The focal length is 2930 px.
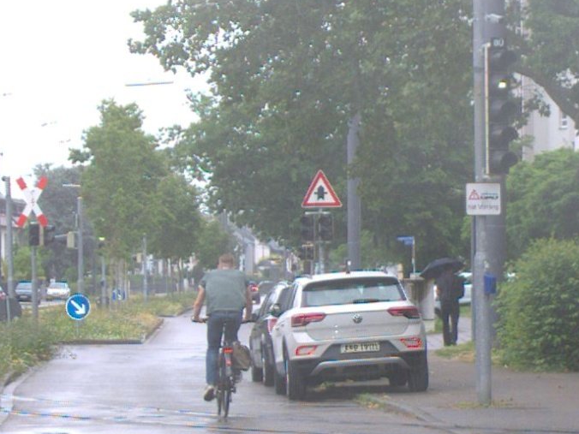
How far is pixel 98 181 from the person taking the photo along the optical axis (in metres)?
72.4

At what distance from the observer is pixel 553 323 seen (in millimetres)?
42553

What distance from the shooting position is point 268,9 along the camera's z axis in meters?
60.0

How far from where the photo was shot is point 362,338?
36.3m

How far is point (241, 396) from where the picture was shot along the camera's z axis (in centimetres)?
3071

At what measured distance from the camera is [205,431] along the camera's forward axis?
91.9 feet

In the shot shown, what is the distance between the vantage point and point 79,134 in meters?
72.3
